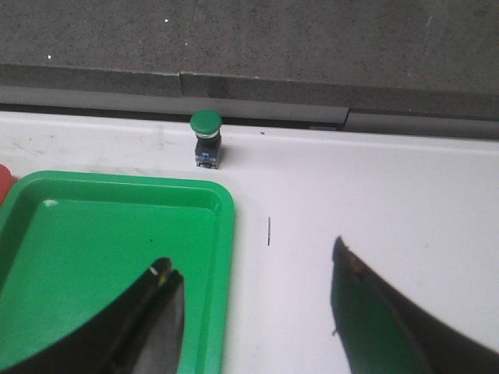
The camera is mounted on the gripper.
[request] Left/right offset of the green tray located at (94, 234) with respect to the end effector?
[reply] left 18.2 cm
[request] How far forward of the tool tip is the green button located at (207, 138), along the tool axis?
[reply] approx. 35.4 cm
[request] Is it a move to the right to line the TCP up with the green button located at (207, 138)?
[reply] nope
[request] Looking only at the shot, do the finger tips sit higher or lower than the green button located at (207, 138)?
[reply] lower
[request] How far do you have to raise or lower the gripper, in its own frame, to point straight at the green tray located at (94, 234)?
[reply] down 14.8 cm
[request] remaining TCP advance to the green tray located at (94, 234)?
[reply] approx. 29.7 cm
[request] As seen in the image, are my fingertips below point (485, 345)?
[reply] nope
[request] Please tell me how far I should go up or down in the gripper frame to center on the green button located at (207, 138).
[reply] down 4.7 cm
